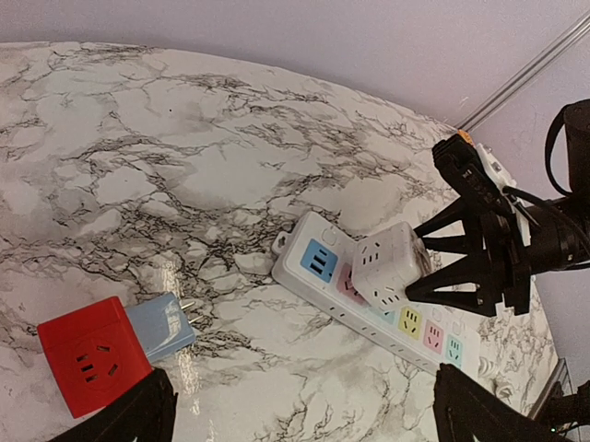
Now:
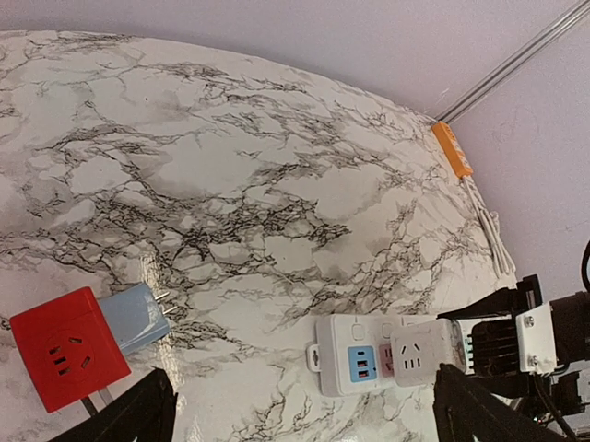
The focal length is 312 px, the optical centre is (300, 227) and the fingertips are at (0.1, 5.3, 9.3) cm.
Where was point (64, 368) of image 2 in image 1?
[91, 375]
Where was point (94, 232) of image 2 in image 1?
[120, 242]
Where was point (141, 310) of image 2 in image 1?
[167, 319]
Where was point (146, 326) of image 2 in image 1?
[171, 335]
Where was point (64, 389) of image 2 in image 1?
[91, 395]
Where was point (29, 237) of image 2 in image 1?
[56, 245]
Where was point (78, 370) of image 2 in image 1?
[105, 377]
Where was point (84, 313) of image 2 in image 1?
[112, 322]
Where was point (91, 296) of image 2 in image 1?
[119, 306]
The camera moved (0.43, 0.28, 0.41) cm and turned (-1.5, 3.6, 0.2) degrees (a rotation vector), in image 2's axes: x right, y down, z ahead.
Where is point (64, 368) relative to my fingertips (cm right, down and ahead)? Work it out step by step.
Same point in image 1: (91, 375)
Lens distortion: too large to triangulate
Depth by eye ~ 12.6 cm
Right of the camera ~ -13.1 cm
Down from the camera ~ 7.9 cm
From the fingertips = (right, down, depth) - fingertips = (-13.1, 7.9, 12.6) - (0.1, 5.3, 9.3) = (-13.2, 2.6, 3.3) cm
Between the fingers? no
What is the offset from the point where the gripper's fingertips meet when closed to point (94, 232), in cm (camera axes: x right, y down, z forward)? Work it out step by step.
Same point in image 1: (120, 242)
Lens distortion: too large to triangulate
Depth by eye ~ 22.1 cm
Right of the camera ~ -17.2 cm
Down from the camera ~ 0.5 cm
From the fingertips = (right, down, depth) - fingertips = (-17.2, 0.5, 22.1) - (0.1, 5.3, 9.3) = (-17.3, -4.8, 12.8) cm
Between the fingers? no
